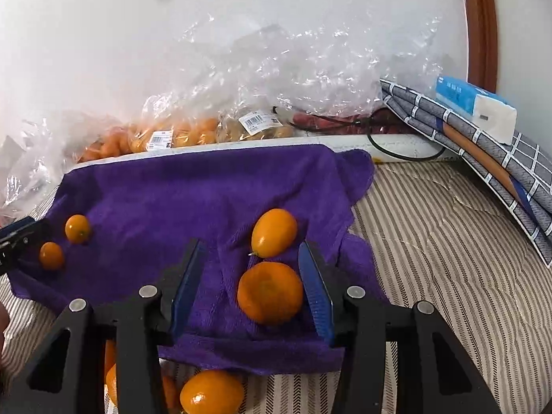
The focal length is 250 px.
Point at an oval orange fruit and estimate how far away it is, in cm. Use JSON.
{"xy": [274, 232], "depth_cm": 17.5}
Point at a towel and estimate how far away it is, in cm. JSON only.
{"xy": [186, 199], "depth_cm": 26.4}
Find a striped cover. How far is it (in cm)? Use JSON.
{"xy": [424, 250], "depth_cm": 16.2}
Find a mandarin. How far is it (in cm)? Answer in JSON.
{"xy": [270, 293], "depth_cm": 12.8}
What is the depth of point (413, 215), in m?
0.20
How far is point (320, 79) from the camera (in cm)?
33.3
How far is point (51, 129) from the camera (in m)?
0.28
